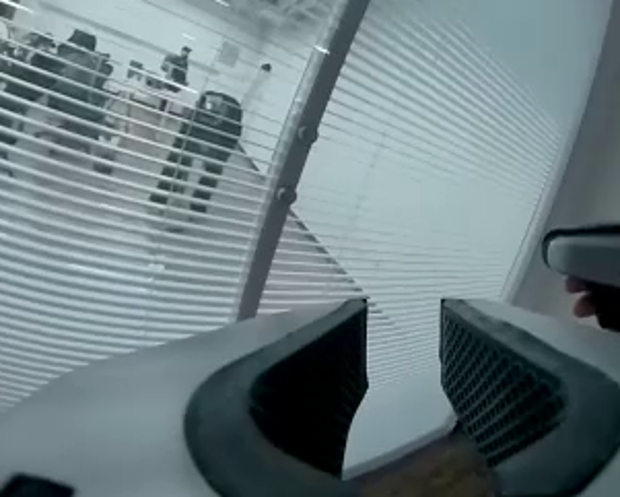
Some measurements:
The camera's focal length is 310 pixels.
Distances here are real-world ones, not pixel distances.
The segment joining pixel (301,85) and pixel (268,244) has a length of 0.287 m.
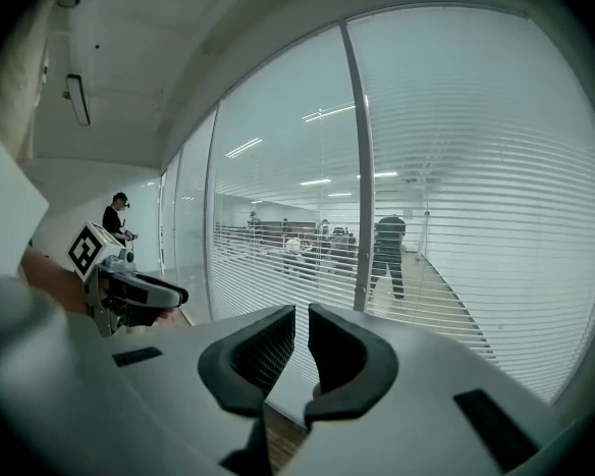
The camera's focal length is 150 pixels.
The segment joining pixel (342,171) and pixel (225,199) has a length of 0.716 m.
